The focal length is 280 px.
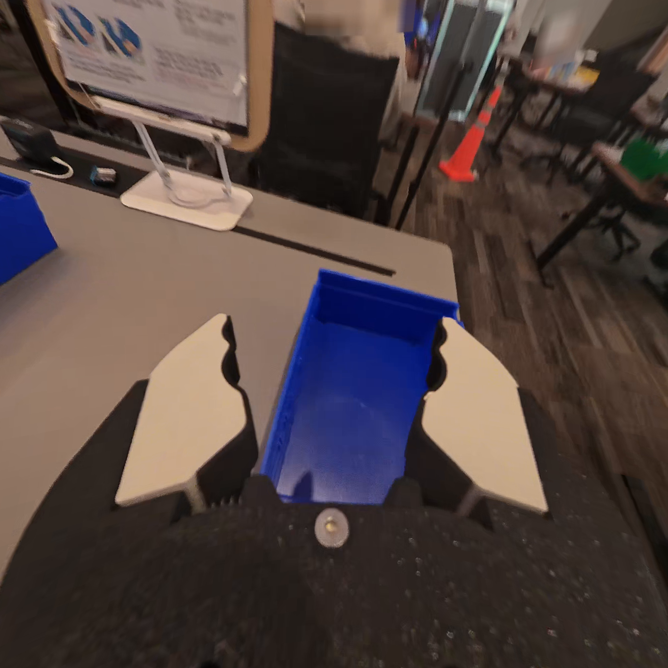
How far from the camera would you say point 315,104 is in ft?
3.226

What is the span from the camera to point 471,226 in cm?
234.3

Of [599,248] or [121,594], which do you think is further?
[599,248]

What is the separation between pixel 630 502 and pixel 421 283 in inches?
56.97

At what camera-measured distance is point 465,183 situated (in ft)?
9.422

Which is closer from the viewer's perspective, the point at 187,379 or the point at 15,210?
the point at 187,379

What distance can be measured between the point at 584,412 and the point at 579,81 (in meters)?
3.588

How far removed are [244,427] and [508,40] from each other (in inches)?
246.20

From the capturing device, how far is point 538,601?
1.63 inches

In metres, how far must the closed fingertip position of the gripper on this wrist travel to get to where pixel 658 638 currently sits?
0.125

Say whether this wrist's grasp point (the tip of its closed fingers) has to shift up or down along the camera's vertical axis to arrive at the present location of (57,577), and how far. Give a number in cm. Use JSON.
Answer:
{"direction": "down", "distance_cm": 4.9}

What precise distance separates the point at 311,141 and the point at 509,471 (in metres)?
1.313

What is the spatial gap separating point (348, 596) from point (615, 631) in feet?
0.132

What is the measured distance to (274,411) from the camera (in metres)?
0.371

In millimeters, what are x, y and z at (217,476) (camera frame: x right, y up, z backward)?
(-27, -33, -65)

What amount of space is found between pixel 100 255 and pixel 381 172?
9.158 feet

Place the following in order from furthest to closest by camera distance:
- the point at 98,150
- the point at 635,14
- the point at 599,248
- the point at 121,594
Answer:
the point at 635,14 → the point at 599,248 → the point at 98,150 → the point at 121,594

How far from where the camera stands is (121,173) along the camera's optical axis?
61.3 centimetres

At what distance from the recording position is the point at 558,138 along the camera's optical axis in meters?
3.048

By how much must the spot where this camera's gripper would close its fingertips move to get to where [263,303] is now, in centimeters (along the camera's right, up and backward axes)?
(-12.0, 4.3, -33.2)

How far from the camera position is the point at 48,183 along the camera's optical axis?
54.9cm

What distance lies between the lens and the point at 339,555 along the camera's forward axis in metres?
0.046

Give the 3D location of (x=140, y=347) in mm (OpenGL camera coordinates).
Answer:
(-267, -18, -387)

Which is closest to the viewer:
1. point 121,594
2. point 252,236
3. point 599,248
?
point 121,594

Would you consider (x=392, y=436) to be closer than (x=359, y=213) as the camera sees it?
Yes

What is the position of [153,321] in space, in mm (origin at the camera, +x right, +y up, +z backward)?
(-266, 19, -415)

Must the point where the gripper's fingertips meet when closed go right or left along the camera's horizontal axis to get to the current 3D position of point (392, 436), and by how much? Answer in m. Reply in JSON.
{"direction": "right", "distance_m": 0.079}
